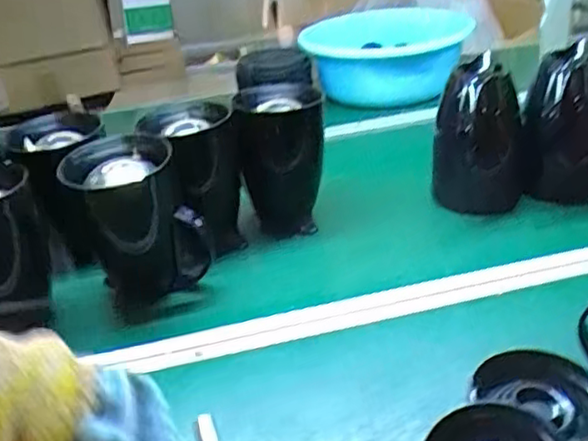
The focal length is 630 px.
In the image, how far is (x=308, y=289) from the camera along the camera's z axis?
885 mm

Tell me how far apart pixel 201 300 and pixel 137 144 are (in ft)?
0.717

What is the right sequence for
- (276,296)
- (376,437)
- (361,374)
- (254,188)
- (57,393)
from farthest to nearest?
(254,188)
(276,296)
(361,374)
(376,437)
(57,393)

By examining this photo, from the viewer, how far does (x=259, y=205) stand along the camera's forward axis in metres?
1.008

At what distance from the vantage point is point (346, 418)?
0.608 m

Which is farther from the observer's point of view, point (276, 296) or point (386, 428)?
point (276, 296)

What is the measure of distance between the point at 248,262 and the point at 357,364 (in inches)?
9.52

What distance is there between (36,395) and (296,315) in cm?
54.3

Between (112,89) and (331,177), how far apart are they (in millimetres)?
1389

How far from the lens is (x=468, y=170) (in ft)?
2.904

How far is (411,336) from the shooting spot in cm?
69.8

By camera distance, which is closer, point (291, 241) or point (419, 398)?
point (419, 398)

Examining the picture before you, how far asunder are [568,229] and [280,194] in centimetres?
43.7

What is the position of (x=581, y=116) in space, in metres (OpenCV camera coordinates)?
(0.420, -0.153, 0.917)

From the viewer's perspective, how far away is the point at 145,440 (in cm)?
21.2

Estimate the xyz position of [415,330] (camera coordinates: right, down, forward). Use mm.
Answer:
(136, 124, 707)

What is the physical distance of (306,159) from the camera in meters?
0.969

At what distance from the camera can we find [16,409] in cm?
20.0

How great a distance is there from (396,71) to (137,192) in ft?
2.638

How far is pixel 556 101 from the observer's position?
86.7 centimetres

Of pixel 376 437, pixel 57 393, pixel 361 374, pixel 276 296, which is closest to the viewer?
pixel 57 393

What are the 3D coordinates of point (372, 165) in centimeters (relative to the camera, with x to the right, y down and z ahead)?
(12.6, -8.8, 100.3)

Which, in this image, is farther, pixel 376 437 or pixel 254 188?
pixel 254 188
